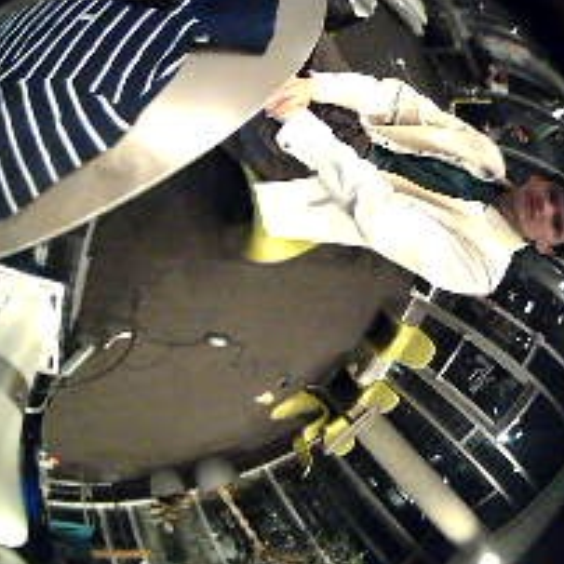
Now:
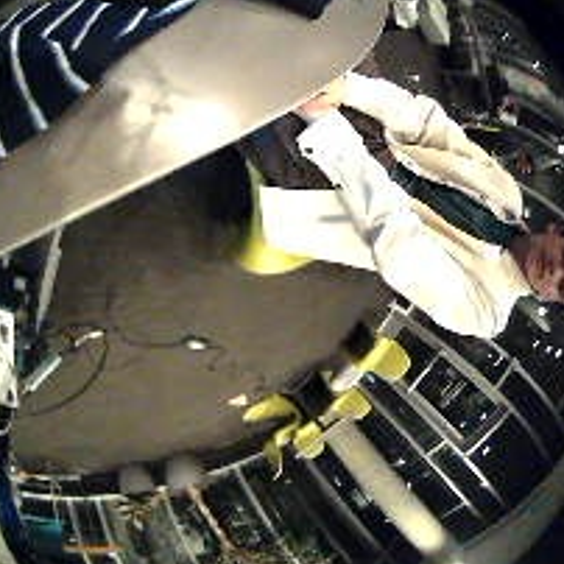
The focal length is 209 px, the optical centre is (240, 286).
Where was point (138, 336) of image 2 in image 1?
[161, 336]
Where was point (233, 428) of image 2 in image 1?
[261, 427]
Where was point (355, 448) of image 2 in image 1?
[386, 442]
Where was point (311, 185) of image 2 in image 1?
[296, 175]
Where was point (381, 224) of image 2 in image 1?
[354, 196]
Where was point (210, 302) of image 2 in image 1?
[228, 299]
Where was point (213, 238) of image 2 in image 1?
[225, 239]
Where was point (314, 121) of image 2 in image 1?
[286, 121]
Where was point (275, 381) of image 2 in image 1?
[299, 376]
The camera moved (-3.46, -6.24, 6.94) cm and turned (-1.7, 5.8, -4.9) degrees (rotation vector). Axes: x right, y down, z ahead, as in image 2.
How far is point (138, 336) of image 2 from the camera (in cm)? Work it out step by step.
Match in image 1: (161, 336)
Lens distortion: too large to triangulate
Depth ≈ 107.4 cm
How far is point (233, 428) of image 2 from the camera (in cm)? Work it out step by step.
Match in image 1: (261, 427)
Lens distortion: too large to triangulate
Depth ≈ 233.2 cm
